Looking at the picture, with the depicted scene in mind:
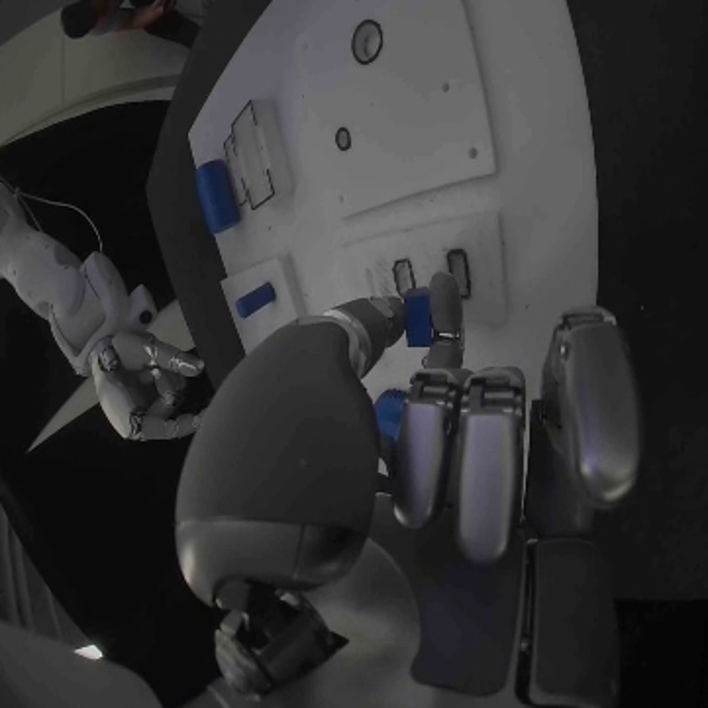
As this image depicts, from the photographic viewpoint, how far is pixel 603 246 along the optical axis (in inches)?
3.71

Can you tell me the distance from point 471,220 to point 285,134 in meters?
0.159

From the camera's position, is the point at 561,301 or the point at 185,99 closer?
the point at 561,301

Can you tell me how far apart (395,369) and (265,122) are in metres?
0.196

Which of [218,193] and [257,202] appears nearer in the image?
[257,202]

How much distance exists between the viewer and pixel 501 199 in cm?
11.8

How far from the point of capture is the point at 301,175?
0.195m

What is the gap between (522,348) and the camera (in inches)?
5.65

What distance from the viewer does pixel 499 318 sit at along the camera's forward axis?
0.454 ft

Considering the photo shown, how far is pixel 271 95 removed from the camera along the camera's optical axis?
0.585 ft

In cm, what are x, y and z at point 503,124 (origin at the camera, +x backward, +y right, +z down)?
(-10.0, 7.2, -9.2)

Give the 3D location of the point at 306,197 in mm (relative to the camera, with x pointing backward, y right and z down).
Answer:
(-200, -40, -100)

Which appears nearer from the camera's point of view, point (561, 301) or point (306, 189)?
point (561, 301)

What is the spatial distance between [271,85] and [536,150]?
202 millimetres

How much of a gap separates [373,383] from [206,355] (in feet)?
1.711

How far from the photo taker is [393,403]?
22.4 centimetres

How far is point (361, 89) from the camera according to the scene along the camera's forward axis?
12.9 centimetres

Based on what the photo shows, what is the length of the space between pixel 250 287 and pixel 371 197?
185mm

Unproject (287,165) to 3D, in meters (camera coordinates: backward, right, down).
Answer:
(-0.197, -0.057, -0.123)

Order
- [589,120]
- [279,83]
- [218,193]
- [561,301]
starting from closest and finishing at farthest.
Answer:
[589,120]
[561,301]
[279,83]
[218,193]

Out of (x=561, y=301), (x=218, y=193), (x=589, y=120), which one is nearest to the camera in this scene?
(x=589, y=120)

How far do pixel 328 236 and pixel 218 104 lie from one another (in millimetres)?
190

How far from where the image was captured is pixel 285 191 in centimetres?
20.1
